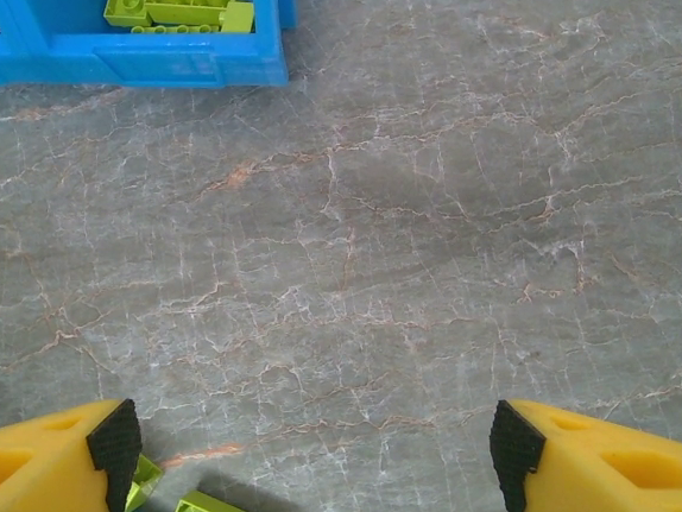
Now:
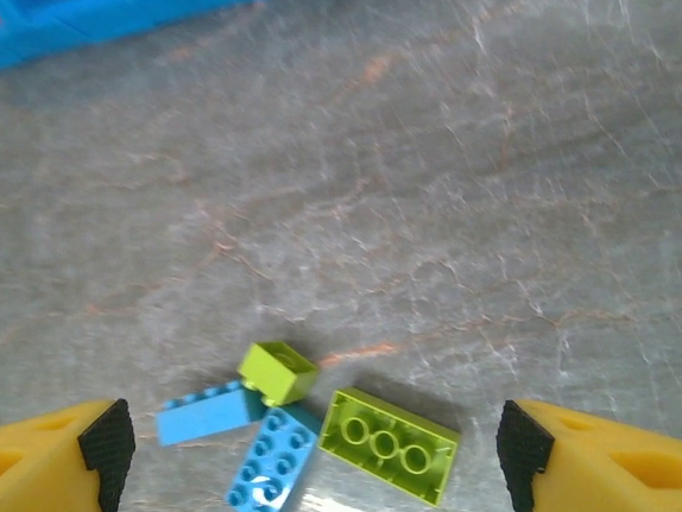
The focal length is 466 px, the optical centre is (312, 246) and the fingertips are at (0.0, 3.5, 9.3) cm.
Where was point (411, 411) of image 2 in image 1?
out of view
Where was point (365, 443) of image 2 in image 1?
out of view
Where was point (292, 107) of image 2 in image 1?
[154, 198]
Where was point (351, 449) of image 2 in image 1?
out of view
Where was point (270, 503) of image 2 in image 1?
out of view
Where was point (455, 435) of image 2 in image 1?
out of view
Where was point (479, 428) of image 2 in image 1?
out of view
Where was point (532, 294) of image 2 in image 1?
[362, 401]
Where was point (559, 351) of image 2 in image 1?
[380, 452]
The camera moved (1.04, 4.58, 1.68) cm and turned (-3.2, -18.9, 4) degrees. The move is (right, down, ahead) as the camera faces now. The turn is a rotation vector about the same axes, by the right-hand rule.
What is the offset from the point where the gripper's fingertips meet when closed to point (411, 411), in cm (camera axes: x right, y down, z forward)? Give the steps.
Match in image 1: out of view, so can't triangulate
Depth by eye ≈ 24.6 cm
Right of the camera = (x - centre x) × depth / focal length = (411 - 312) × 24.6 / 466 = 5.2 cm
Down from the camera = (y - centre y) × depth / focal length = (411 - 246) × 24.6 / 466 = 8.7 cm
Offset = (right, down, depth) - fingertips = (5.2, 8.7, 24.6) - (0.0, 3.5, 9.3) = (5.2, 5.2, 15.3) cm
Would the fingertips close on that exact spot? no
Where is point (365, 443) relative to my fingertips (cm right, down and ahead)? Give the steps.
Match in image 1: out of view, so can't triangulate
Depth by eye ≈ 23.7 cm
Right of the camera = (x - centre x) × depth / focal length = (365 - 312) × 23.7 / 466 = 2.7 cm
Down from the camera = (y - centre y) × depth / focal length = (443 - 246) × 23.7 / 466 = 10.0 cm
Offset = (right, down, depth) - fingertips = (2.7, 10.0, 23.7) - (0.0, 3.5, 9.3) = (2.7, 6.5, 14.4) cm
Would the fingertips close on that exact spot? no
